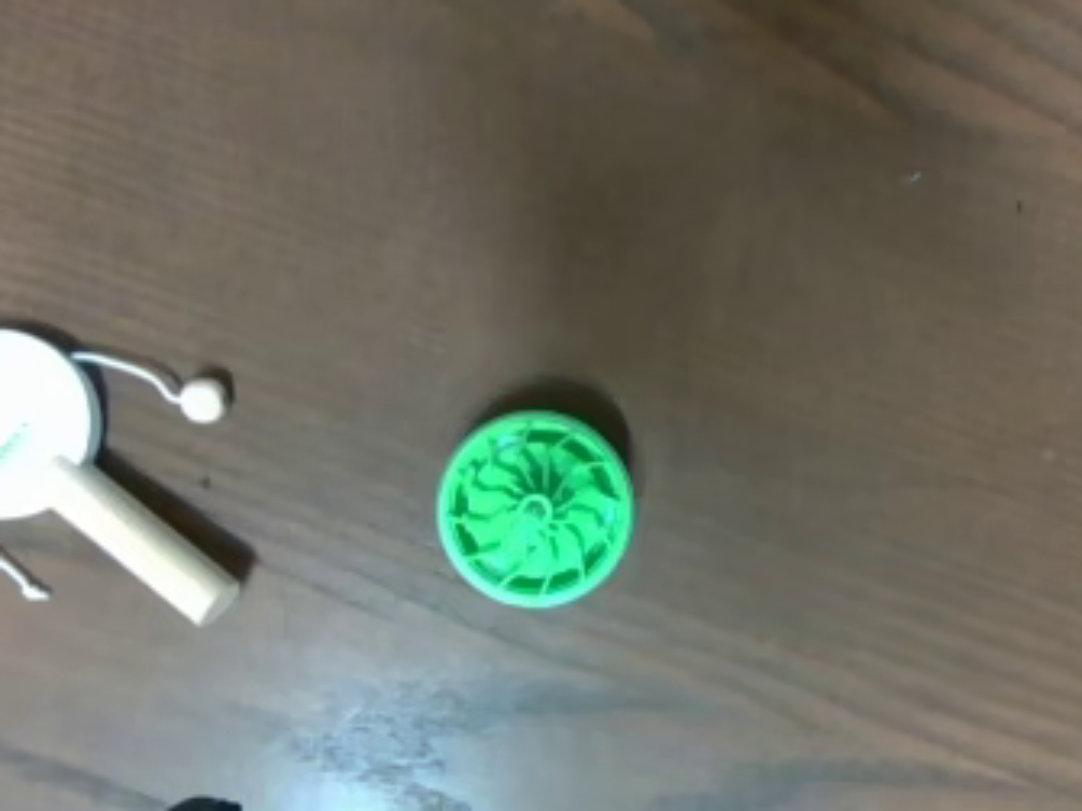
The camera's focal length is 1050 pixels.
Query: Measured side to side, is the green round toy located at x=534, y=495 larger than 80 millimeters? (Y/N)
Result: N
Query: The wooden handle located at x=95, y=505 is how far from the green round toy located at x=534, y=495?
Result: Around 116 millimeters
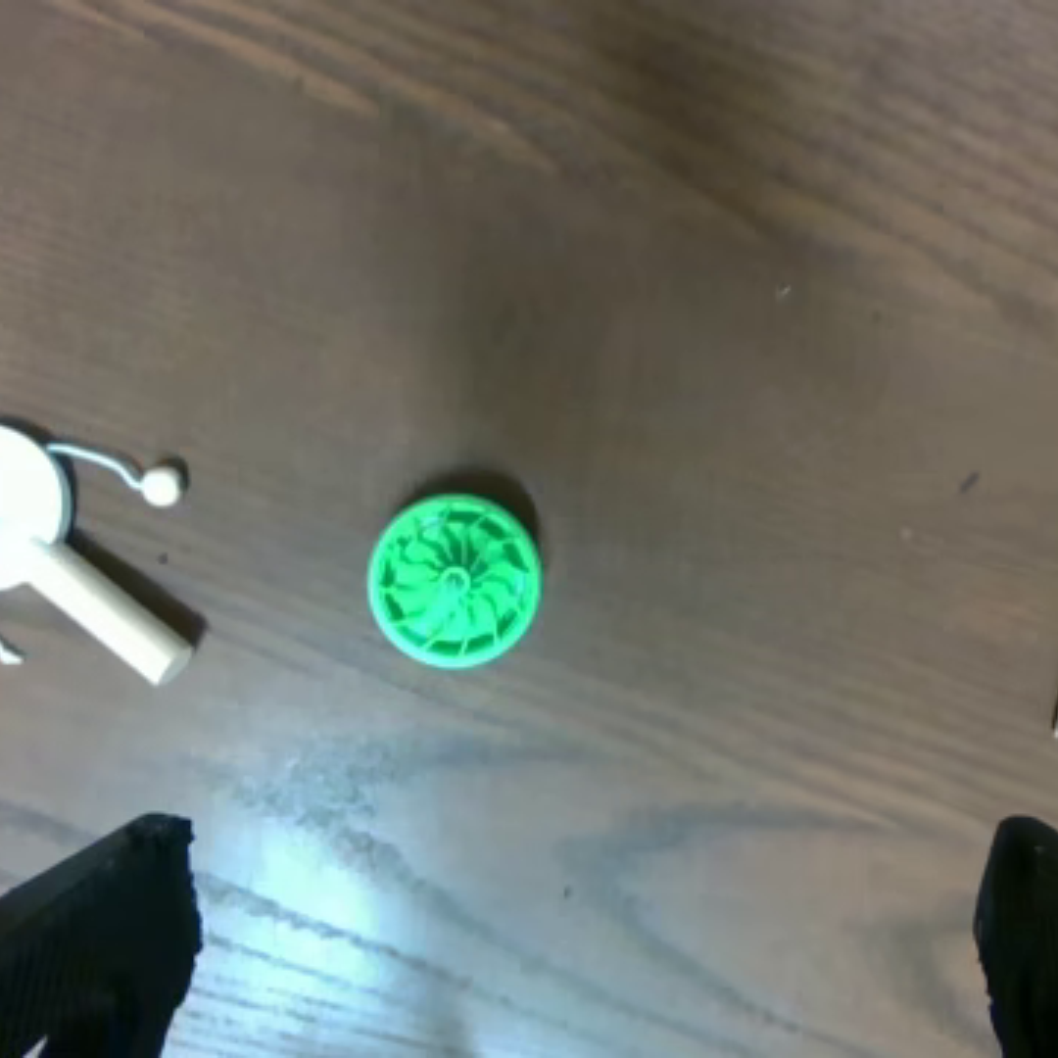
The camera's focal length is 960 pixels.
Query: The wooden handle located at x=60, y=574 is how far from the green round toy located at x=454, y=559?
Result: Around 118 millimeters
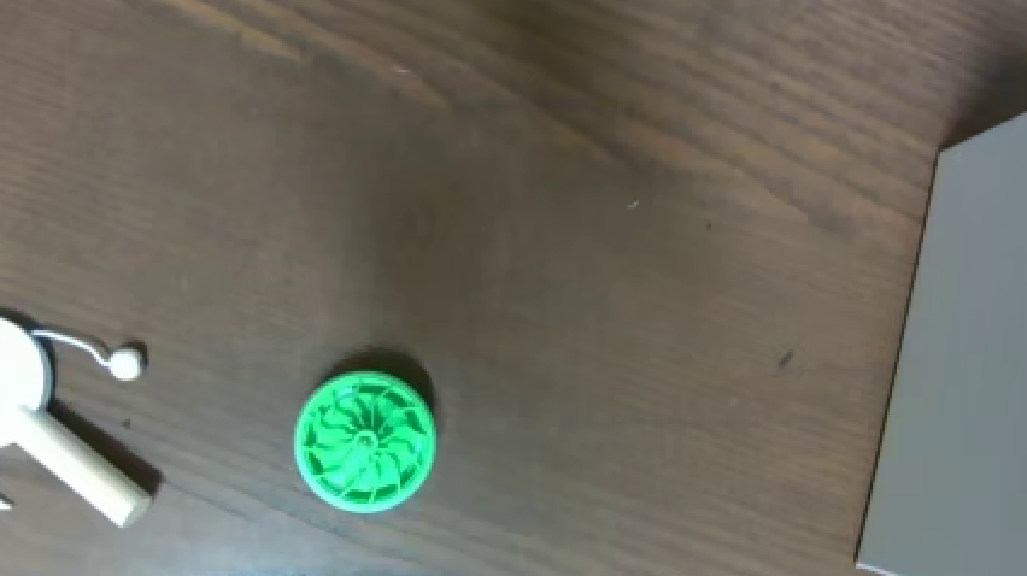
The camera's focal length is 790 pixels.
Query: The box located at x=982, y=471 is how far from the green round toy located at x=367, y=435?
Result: Around 220 millimeters
